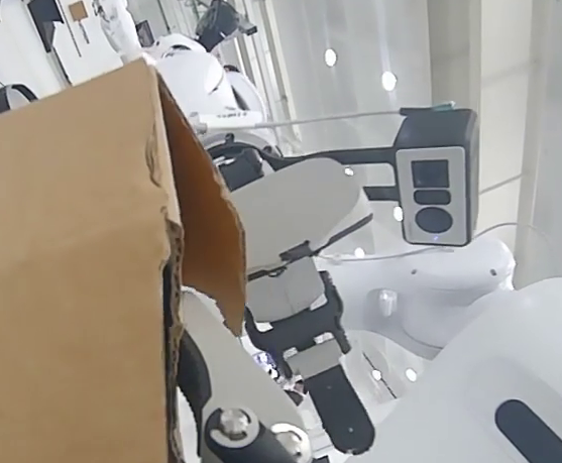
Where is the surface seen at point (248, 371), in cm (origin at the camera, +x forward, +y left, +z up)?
(9.9, 0.6, -2.9)

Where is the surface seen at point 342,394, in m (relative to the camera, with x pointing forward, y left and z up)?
(0.231, -0.029, -0.077)

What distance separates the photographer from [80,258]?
0.08 meters

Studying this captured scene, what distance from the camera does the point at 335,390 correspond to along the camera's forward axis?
0.756ft

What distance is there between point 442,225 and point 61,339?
0.779 feet

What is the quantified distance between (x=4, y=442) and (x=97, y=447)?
0.01 metres

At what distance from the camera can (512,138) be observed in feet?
17.43

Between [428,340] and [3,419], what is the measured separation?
20.36 inches

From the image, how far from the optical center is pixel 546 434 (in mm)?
313

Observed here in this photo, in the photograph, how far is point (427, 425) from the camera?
370 millimetres

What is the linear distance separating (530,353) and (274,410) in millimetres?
311

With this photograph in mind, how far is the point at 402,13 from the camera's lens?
18.064ft

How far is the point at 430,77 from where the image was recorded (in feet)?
18.68

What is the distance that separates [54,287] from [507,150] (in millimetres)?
5785

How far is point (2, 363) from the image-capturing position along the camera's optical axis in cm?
6.7

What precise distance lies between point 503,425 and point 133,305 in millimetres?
329

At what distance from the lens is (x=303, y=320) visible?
229mm

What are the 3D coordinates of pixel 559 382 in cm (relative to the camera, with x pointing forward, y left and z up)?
(32.3, -16.9, -9.4)
